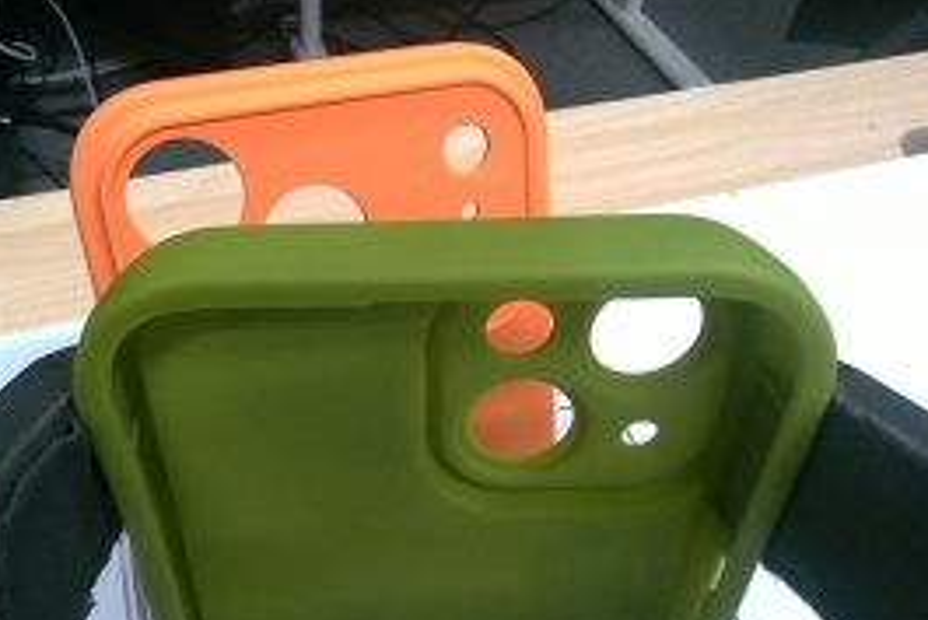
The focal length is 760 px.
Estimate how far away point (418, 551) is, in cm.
9.6
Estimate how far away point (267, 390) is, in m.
0.082
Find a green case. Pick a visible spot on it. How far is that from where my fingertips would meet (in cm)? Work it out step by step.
Where the fingertips would meet: at (429, 383), depth ≈ 11.4 cm
Green case: at (428, 593), depth ≈ 9.9 cm
Ahead = object depth − fingertip depth = 9.9 − 11.4 = -1.5 cm
Right of the fingertips ≈ -0.1 cm
Down from the fingertips ≈ 2.7 cm
Total distance = √(ahead² + right² + down²) = √((-1.5)² + (-0.1)² + 2.7²) = 3.1 cm
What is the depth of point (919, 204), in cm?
31.4
